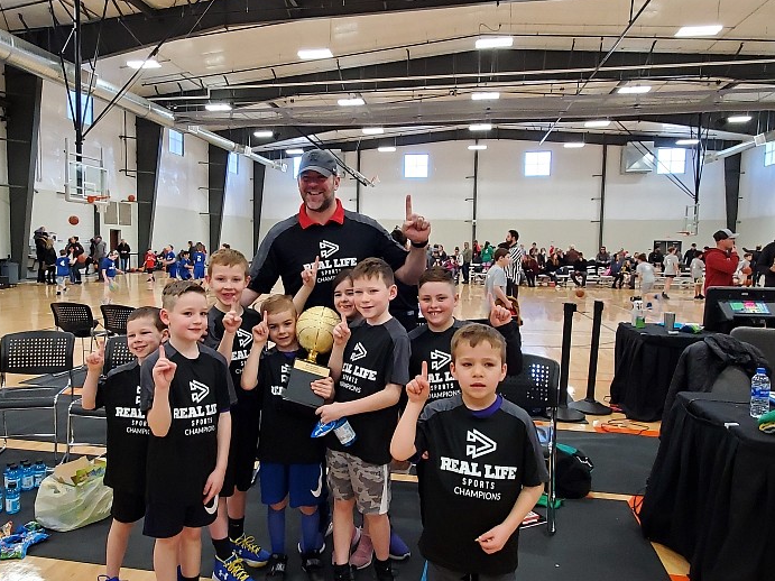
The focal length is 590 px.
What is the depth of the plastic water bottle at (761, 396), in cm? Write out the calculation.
Edge pixels: (761, 367), (758, 418)
Physical span ≈ 26.7 cm
Span in the image = √((761 - 758)² + (418 - 367)²) = 51 px
Depth = focal length × physical span / span in the image = 590 × 26.7 / 51 = 308.9 cm
